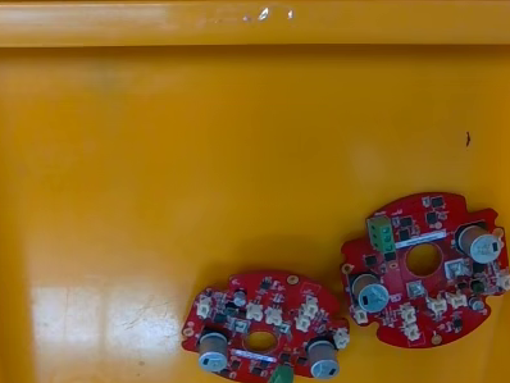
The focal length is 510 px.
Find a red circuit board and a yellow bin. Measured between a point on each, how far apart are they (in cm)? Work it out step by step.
Red circuit board: at (454, 296), depth ≈ 27.6 cm
Yellow bin: at (104, 96), depth ≈ 24.5 cm
Offset in the image plane ≈ 21.3 cm
Depth offset = 27.6 - 24.5 = 3.1 cm
Total distance = √(offset in the image plane² + depth offset²) = √(21.3² + 3.1²) = 21.5 cm
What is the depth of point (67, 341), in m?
0.298
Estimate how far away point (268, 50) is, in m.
0.239
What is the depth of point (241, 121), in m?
0.252
